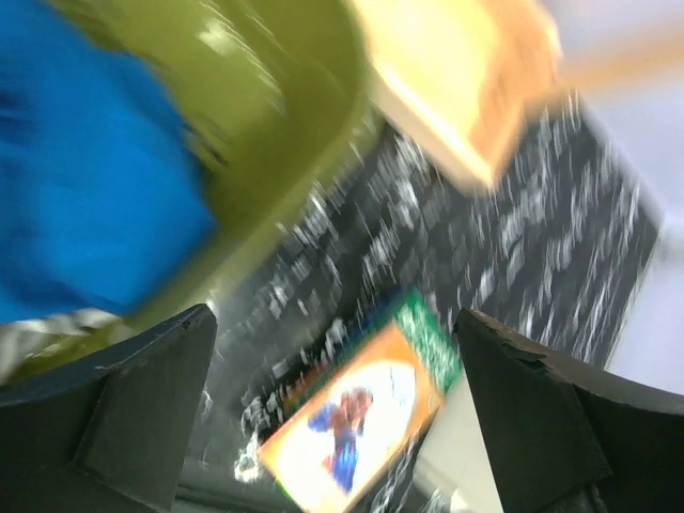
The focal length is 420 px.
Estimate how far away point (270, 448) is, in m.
0.410
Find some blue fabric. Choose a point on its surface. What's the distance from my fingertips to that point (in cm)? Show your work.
Where the fingertips would meet: pixel (338, 314), depth ≈ 14.9 cm
Blue fabric: pixel (105, 214), depth ≈ 27.0 cm
Forward = object depth − fingertip depth = 27.0 − 14.9 = 12.1 cm
Right of the fingertips ≈ -15.4 cm
Down from the fingertips ≈ -4.9 cm
Distance = √(forward² + right² + down²) = √(12.1² + (-15.4)² + (-4.9)²) = 20.2 cm
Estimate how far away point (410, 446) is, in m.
0.571
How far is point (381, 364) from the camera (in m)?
0.461
